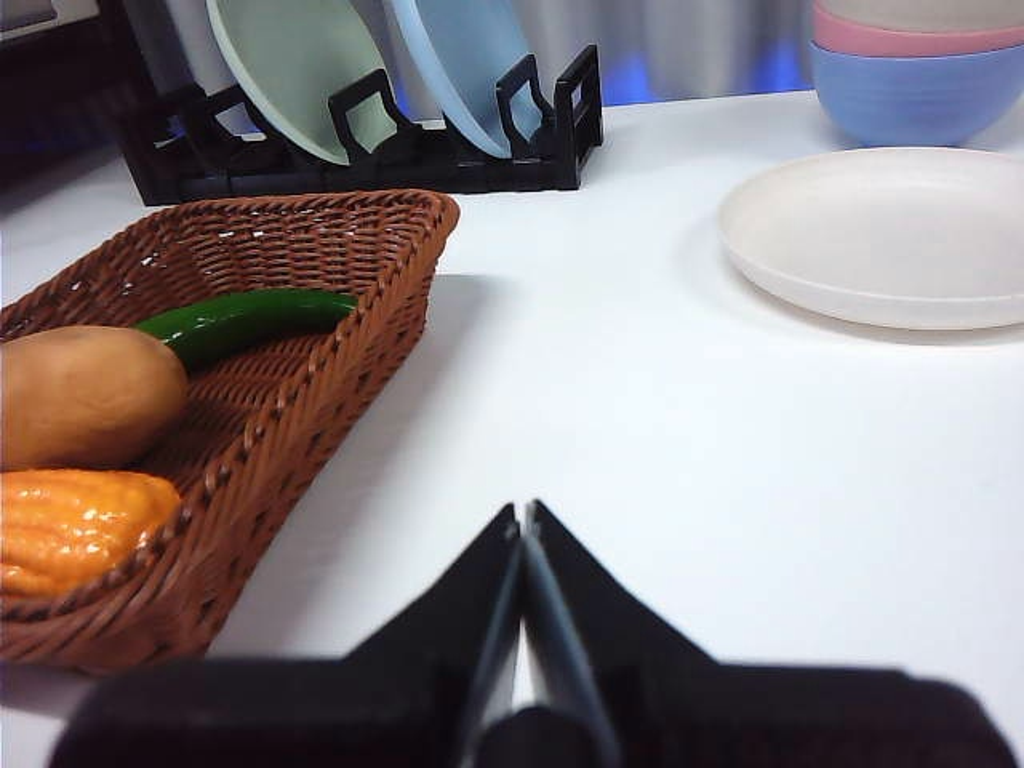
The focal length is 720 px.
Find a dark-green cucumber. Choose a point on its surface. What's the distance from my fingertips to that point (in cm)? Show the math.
Where the fingertips would meet: pixel (524, 520), depth ≈ 13.4 cm
Dark-green cucumber: pixel (242, 320), depth ≈ 36.8 cm
Ahead = object depth − fingertip depth = 36.8 − 13.4 = 23.4 cm
Right of the fingertips ≈ -14.4 cm
Down from the fingertips ≈ -5.7 cm
Distance = √(ahead² + right² + down²) = √(23.4² + (-14.4)² + (-5.7)²) = 28.1 cm
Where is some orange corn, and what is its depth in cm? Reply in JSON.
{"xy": [72, 530], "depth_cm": 22.5}
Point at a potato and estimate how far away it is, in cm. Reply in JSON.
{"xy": [80, 392], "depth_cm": 27.0}
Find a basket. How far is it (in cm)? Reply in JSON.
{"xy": [344, 280], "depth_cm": 42.4}
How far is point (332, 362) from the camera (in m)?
0.277
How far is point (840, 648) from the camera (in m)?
0.218
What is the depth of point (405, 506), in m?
0.296
